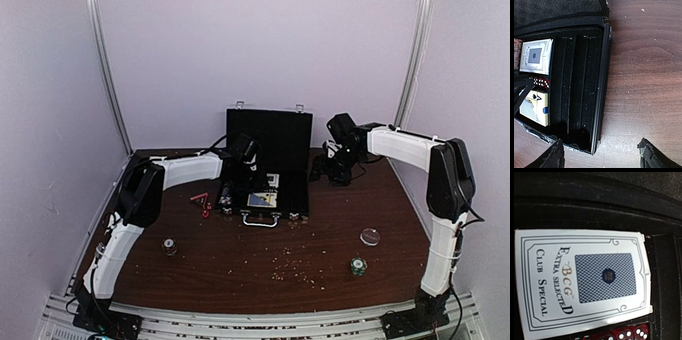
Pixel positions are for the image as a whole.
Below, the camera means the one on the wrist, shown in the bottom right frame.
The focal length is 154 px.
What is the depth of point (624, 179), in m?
0.097
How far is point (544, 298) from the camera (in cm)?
8.0
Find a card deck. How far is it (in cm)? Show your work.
Position in the image: (583, 284)
Opposite edges: (580, 229), (585, 326)
Size in pixels = sqrt((585 - 580)^2 + (326 - 229)^2) = 97 px
Physical size: about 5.9 cm
Distance from the camera = focal length * physical size / size in pixels = 154 * 5.9 / 97 = 9.4 cm
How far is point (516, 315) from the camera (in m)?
0.075
